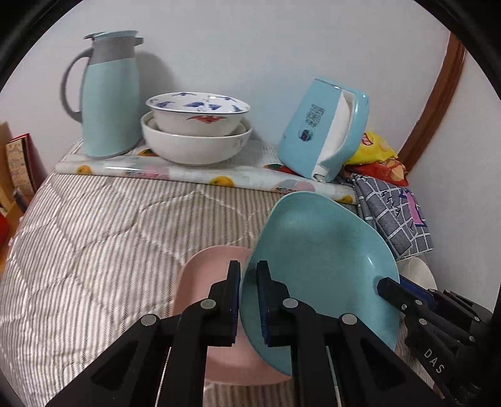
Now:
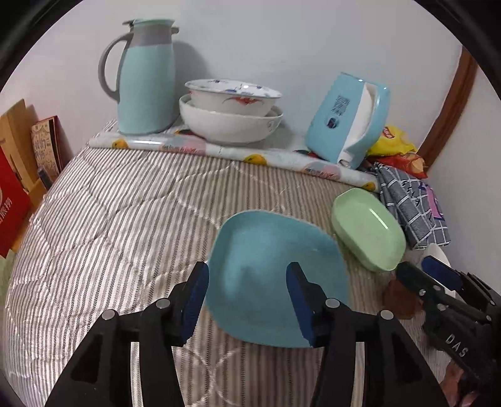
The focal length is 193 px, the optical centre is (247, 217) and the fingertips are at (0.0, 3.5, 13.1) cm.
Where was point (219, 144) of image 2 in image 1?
[184, 166]
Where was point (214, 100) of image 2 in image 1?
[176, 119]
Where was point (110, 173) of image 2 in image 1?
[76, 203]
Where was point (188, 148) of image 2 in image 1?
[151, 173]
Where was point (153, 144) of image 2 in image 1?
[116, 169]
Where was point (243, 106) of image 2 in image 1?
[206, 125]
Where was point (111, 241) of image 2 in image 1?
[80, 280]
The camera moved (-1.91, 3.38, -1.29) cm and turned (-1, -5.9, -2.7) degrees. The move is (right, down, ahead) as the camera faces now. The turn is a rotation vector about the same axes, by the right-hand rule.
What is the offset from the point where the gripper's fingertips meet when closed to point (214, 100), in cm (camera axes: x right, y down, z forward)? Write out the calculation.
In image 1: (176, 119)
Lens distortion: too large to triangulate
Depth: about 25.0 cm
Right of the camera: about -5.0 cm
Down from the camera: about -17.7 cm
From the fingertips = (right, down, depth) - fingertips = (-5.0, -17.7, 25.0) - (0.0, 3.5, 13.1) = (-5.0, -21.2, 11.9) cm
Would closing now pinch that exact spot? no
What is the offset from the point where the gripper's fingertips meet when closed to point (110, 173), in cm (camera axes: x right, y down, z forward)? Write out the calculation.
In image 1: (76, 203)
Lens distortion: too large to triangulate
Depth: about 24.4 cm
Right of the camera: about -21.7 cm
Down from the camera: about -7.0 cm
From the fingertips = (right, down, depth) - fingertips = (-21.7, -7.0, 24.4) - (0.0, 3.5, 13.1) = (-21.7, -10.5, 11.3) cm
Would closing now pinch that exact spot? no
